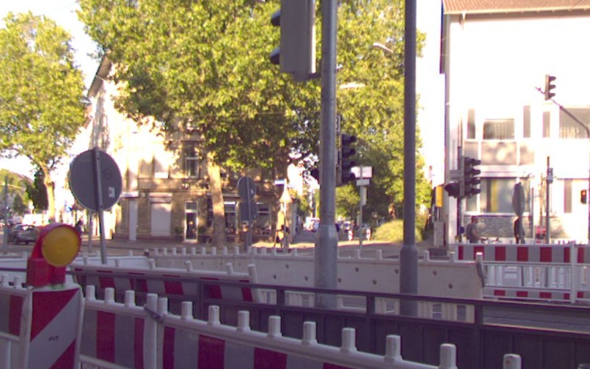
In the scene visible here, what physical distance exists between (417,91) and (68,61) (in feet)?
210

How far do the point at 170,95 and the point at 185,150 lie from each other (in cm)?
1803

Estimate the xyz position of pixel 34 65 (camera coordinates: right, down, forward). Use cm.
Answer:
(-2056, -906, 5771)

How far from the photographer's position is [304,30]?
197 inches

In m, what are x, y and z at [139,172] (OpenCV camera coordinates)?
(-11.48, -0.84, 53.71)

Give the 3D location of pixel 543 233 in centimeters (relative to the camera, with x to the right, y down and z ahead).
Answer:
(1185, 228, 3501)

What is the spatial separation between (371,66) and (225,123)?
14.2 meters

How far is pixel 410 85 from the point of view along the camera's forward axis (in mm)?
4549

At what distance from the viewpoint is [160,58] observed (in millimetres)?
33879

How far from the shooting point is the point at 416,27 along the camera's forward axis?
4.59m

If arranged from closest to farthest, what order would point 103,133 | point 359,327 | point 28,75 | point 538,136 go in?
point 359,327
point 538,136
point 28,75
point 103,133

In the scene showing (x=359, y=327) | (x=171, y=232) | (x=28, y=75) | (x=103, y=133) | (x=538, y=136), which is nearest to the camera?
(x=359, y=327)

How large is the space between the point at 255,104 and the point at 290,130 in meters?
9.64

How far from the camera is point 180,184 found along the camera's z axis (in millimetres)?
53370

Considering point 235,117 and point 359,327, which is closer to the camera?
point 359,327

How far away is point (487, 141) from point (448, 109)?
495 cm

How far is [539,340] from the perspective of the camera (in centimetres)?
943

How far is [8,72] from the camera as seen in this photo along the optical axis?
2280 inches

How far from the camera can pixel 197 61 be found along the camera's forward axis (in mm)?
35266

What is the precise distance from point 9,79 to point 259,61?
1238 inches

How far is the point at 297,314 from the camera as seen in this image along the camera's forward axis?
255 inches

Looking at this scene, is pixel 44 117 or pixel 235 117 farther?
pixel 44 117

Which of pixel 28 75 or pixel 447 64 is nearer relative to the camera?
pixel 447 64
